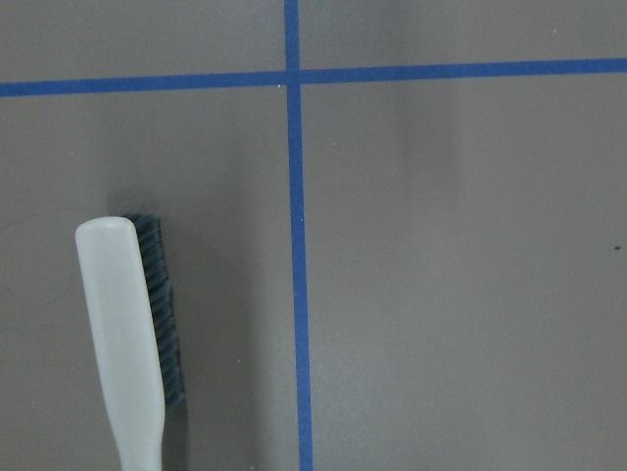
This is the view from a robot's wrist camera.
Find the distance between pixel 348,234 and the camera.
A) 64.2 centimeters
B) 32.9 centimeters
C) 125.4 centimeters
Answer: B
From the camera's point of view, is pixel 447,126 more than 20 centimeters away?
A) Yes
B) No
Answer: A
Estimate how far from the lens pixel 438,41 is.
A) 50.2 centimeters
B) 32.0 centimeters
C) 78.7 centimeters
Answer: B
